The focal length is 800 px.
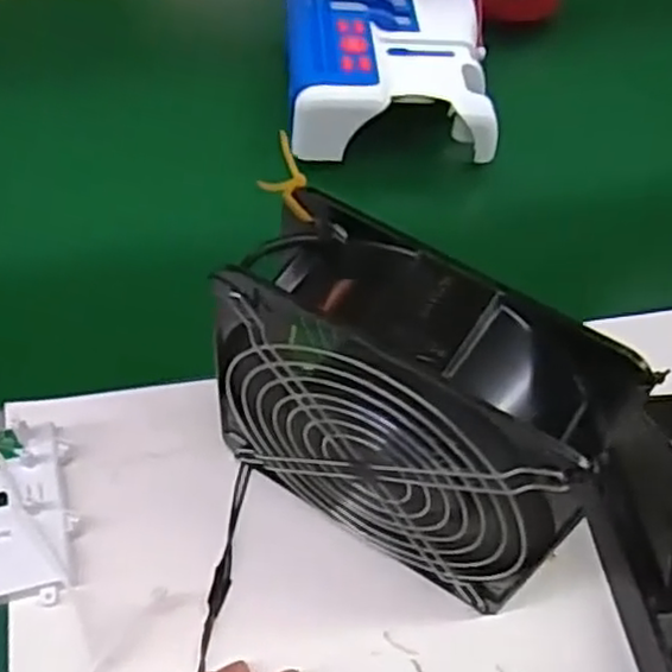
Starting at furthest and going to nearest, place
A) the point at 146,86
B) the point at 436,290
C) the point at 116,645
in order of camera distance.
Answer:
the point at 146,86, the point at 116,645, the point at 436,290

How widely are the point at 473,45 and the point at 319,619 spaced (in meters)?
0.395

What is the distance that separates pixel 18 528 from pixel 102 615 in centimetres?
5.7

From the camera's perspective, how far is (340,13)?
1.764 ft

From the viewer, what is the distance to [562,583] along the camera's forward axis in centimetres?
38.1

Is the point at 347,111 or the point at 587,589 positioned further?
the point at 347,111

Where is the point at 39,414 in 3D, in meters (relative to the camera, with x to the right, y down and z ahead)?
(-0.148, 0.039, 0.394)

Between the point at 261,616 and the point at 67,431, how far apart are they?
134 millimetres

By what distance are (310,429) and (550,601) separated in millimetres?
148

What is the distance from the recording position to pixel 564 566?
1.269 ft

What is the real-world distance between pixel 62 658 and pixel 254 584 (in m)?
0.088

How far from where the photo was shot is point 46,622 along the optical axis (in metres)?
0.343

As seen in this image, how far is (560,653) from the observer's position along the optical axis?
1.183 ft

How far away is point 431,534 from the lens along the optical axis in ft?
1.077

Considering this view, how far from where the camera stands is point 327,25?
523 mm

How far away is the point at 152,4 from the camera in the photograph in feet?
2.459

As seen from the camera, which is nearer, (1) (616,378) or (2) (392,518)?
(1) (616,378)

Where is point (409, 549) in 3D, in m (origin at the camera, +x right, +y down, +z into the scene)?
(0.031, 0.092, 0.345)

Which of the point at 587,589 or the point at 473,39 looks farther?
the point at 473,39

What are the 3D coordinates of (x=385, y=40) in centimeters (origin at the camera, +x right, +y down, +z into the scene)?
(3.2, -19.4, 53.3)

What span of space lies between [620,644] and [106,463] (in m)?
0.254

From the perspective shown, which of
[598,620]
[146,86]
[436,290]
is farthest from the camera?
[146,86]

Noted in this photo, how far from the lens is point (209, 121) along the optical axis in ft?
2.670
